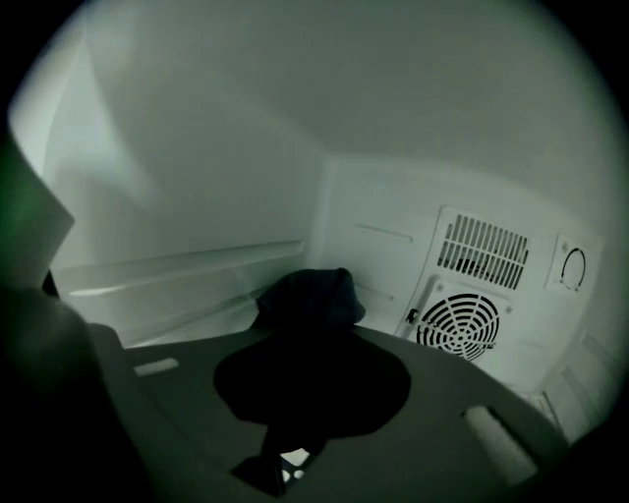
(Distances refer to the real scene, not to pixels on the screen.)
| line length pixel (x=258, y=245) to pixel (x=376, y=128) | 12.2 cm |
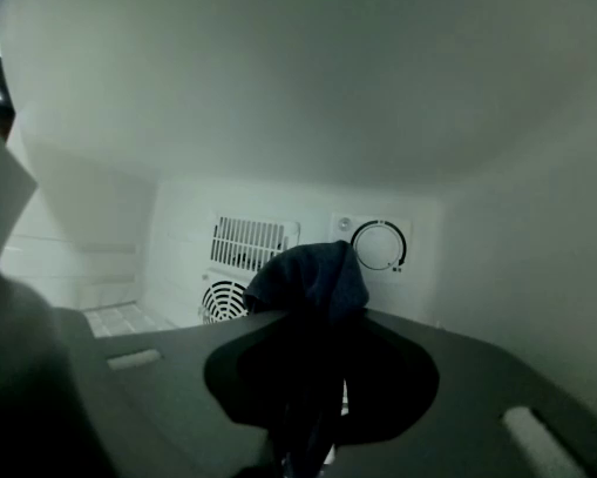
| line length pixel (x=405, y=263) to pixel (x=303, y=239) | 8.7 cm |
